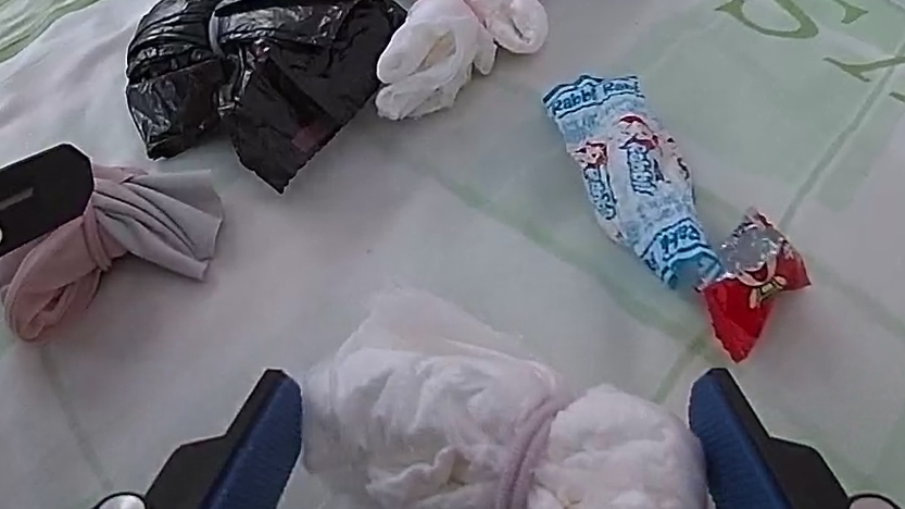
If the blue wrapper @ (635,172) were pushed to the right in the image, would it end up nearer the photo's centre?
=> no
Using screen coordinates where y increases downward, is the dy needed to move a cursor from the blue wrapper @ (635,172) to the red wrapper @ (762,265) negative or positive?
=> positive
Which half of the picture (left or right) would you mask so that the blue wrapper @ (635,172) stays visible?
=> left
